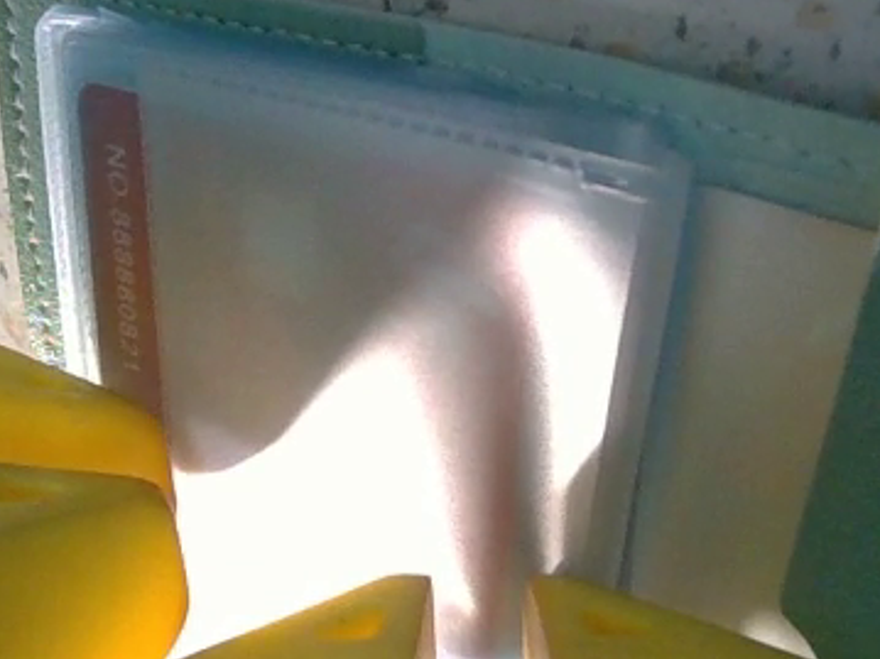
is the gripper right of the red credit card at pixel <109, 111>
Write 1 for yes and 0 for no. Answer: 1
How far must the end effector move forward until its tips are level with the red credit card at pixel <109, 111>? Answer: About 0.026 meters, forward only.
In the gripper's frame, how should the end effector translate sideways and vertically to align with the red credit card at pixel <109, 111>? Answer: The gripper should go 0.038 meters to the left and 0.043 meters up.
